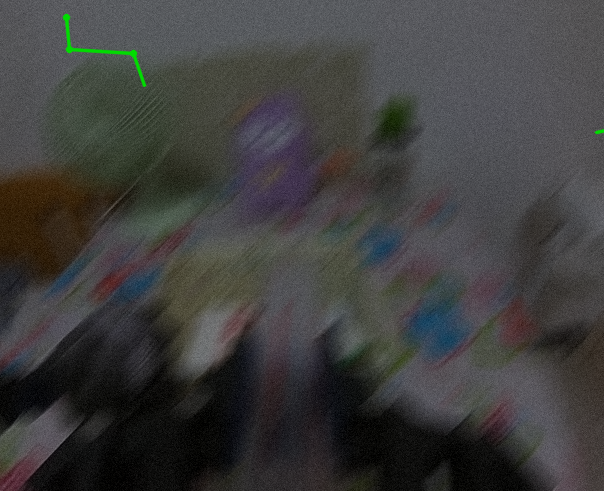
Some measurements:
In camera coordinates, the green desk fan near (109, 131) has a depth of 38 cm.
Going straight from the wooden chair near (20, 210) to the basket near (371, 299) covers 97 cm.
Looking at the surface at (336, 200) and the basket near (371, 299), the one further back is the surface at (336, 200).
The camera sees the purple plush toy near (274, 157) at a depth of 53 cm.
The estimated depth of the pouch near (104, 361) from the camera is 10 cm.
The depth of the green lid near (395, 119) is 47 cm.
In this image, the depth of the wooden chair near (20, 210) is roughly 66 cm.
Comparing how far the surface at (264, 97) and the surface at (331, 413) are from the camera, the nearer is the surface at (331, 413).
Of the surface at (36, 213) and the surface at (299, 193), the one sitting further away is the surface at (36, 213).
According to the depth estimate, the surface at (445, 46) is 50 cm from the camera.
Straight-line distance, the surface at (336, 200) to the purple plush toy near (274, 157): 14 cm.
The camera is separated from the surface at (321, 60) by 53 cm.
